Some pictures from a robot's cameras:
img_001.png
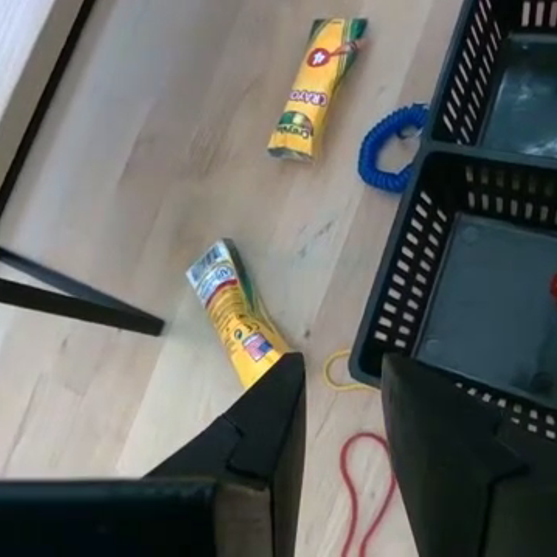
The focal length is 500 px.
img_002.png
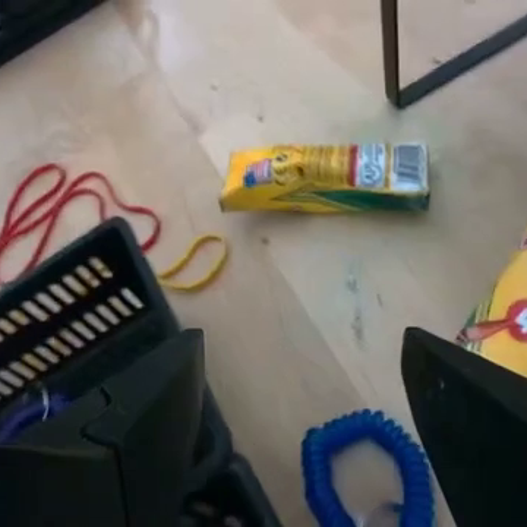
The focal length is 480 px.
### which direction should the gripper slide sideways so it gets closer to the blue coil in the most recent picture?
right

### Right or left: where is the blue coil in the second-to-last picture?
right

